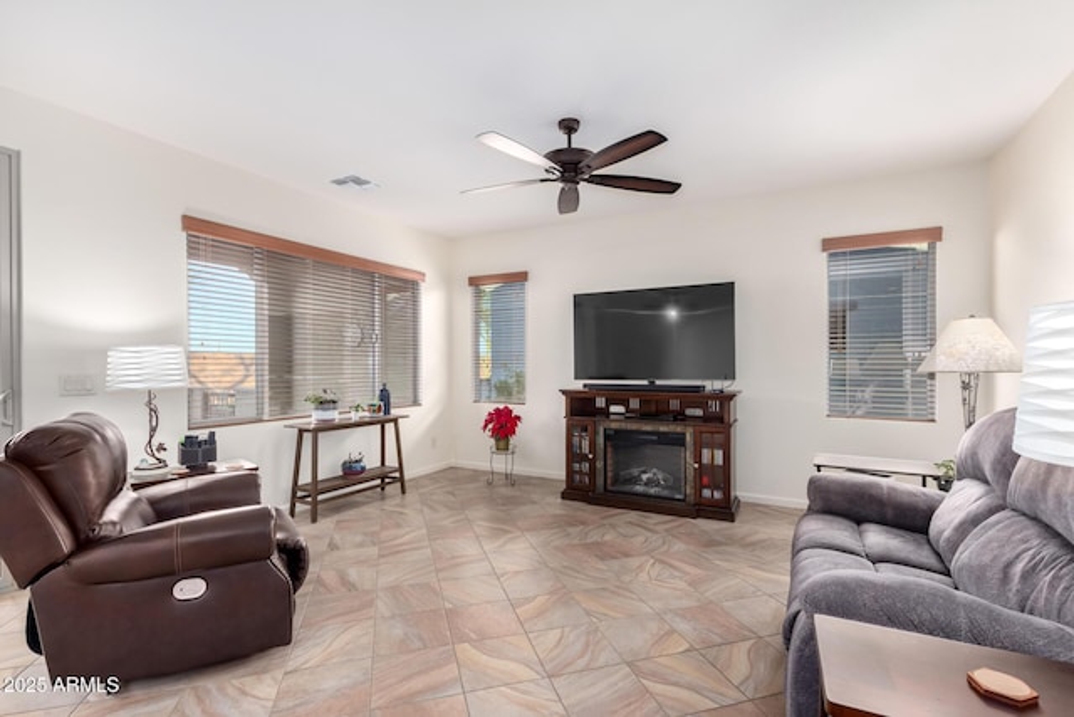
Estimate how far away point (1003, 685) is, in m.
0.937
